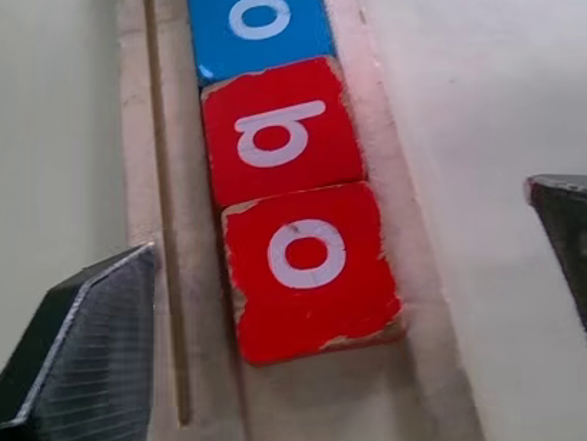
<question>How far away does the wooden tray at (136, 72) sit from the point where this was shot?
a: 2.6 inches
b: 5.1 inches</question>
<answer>b</answer>
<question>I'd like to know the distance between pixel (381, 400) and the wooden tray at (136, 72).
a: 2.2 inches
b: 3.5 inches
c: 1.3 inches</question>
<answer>b</answer>
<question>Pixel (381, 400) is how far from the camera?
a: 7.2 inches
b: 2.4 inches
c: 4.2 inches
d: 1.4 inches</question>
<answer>c</answer>
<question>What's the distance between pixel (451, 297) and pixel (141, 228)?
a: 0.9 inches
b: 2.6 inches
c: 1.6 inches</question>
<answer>b</answer>
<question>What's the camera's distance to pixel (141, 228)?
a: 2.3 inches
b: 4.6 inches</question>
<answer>b</answer>
